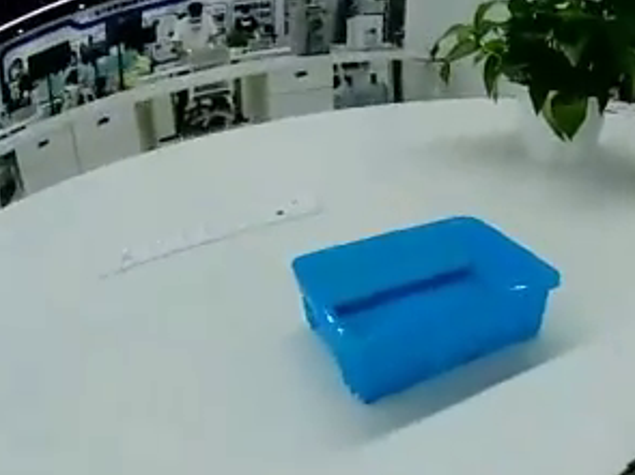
camera-to-spot at (461, 33) distance: 0.666 metres
the spot at (399, 340)-to-spot at (571, 183) depth gap: 0.319 metres
distance the spot at (110, 188) to the spot at (571, 183): 0.783 metres
the spot at (308, 106) z-depth: 2.624 metres
camera range to the spot at (85, 138): 2.280 metres
depth at the spot at (629, 344): 0.282 metres
